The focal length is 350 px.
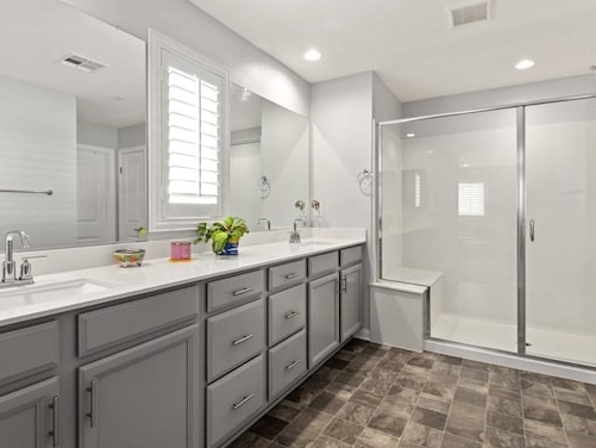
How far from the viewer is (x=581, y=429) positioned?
1940 mm

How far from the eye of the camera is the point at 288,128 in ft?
10.5

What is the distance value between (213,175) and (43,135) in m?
1.06

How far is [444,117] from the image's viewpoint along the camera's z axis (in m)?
3.12

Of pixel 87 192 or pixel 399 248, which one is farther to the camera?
pixel 399 248

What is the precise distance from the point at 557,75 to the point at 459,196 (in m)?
1.56

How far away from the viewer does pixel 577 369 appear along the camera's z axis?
2.51 meters

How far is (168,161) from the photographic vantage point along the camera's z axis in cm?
208

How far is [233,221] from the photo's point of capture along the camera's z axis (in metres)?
2.26

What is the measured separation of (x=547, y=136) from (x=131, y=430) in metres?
3.56

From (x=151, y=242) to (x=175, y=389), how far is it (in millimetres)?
892

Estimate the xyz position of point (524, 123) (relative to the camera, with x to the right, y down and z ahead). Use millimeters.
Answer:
(1759, -787, 2755)

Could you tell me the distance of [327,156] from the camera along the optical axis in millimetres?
3436

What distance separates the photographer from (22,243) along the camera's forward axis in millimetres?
1428

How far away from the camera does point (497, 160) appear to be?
3009 mm

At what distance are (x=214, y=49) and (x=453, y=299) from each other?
293 cm

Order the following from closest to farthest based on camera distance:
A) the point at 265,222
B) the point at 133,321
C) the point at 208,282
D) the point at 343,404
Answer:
the point at 133,321, the point at 208,282, the point at 343,404, the point at 265,222

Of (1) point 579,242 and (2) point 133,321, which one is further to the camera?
(1) point 579,242

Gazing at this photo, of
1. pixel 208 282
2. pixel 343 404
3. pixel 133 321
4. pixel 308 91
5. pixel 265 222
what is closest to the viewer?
pixel 133 321

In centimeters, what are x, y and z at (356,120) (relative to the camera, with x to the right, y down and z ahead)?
(54, -97, 328)

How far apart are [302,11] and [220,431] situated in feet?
8.02

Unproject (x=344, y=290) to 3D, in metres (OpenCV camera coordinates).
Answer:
(0.37, 0.53, 2.85)

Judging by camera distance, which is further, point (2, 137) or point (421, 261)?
point (421, 261)
